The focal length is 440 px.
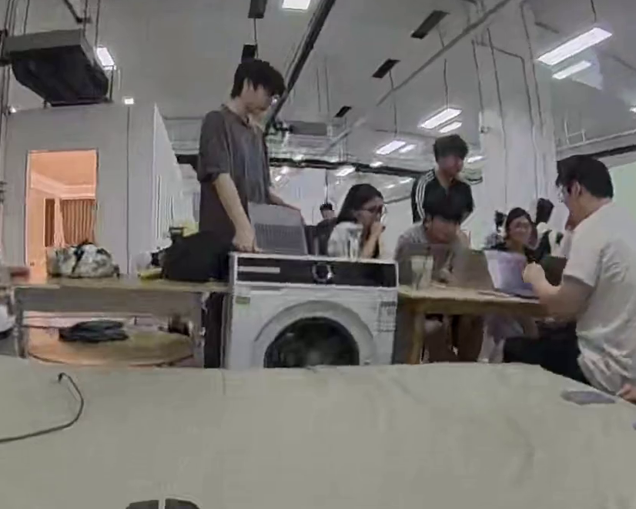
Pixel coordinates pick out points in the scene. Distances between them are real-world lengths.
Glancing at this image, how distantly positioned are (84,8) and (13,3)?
128.2cm

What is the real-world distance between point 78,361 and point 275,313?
0.77 m

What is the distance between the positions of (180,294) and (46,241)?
559.9cm

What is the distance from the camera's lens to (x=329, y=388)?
91.9 cm

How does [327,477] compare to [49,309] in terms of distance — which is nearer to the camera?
[327,477]

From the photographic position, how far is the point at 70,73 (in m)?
4.70

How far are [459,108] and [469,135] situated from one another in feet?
1.63

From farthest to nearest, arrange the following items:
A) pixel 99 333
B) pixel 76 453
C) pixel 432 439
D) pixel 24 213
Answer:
pixel 24 213 > pixel 99 333 > pixel 432 439 > pixel 76 453

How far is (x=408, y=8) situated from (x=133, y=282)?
750.8cm

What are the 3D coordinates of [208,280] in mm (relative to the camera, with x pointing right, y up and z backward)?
(-408, -97, -1610)

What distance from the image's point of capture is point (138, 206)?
19.210 feet

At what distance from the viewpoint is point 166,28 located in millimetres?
6863

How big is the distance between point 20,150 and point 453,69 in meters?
7.25

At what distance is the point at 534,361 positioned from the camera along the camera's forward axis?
5.066 feet

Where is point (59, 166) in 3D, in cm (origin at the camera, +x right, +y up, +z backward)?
(-379.3, 145.9, -577.3)

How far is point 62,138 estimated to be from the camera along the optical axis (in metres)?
5.59

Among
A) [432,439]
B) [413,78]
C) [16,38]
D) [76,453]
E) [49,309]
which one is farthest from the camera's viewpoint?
[413,78]

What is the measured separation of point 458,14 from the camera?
7.07 metres

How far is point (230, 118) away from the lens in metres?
2.00

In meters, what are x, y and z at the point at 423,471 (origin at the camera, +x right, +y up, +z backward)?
(0.161, -0.279, -0.549)

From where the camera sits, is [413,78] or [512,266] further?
[413,78]

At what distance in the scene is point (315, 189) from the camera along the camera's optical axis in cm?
858.6
